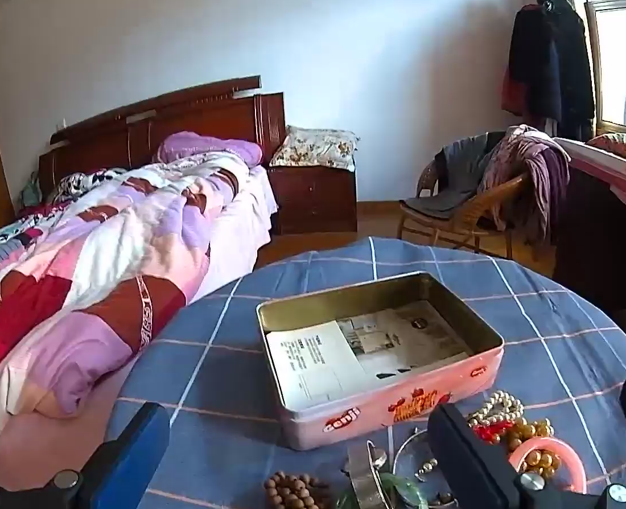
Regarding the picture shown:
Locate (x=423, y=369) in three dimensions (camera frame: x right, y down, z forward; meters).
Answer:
(0.104, 0.103, 0.301)

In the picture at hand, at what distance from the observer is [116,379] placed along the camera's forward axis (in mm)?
481

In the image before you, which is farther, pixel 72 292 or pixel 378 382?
pixel 72 292

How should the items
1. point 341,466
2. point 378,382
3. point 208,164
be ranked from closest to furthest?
point 341,466
point 378,382
point 208,164

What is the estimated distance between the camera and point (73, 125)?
217.8cm

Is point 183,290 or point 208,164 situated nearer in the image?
point 183,290

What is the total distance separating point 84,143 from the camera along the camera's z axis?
216.6cm

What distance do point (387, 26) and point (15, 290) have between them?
2.475 meters

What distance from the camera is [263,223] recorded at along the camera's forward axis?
1.753 m

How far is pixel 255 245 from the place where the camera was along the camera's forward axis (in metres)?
1.577

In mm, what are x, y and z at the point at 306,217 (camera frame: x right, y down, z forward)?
(-40, -233, 2209)

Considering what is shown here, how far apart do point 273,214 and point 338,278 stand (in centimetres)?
180.4

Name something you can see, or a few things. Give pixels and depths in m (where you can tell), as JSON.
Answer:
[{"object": "silver watch", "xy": [365, 478], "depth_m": 0.182}, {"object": "patchwork quilt", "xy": [65, 287], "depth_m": 0.653}, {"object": "open pink tin", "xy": [407, 406], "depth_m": 0.244}, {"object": "pink bangle", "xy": [565, 456]}]

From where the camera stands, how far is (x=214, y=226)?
1169 millimetres

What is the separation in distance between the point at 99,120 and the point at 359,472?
110.78 inches

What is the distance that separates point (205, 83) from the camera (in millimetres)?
2180

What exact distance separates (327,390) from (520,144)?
110.3 centimetres

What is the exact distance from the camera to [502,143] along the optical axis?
3.523 feet
